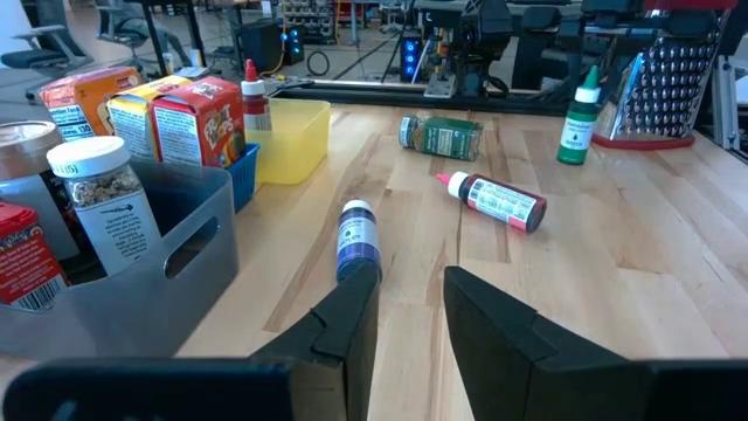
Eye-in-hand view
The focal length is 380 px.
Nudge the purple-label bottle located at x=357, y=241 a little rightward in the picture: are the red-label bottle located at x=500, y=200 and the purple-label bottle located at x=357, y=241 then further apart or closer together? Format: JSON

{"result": "closer together"}

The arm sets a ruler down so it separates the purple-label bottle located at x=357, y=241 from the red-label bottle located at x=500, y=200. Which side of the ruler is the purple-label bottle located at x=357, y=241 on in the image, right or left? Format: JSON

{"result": "left"}

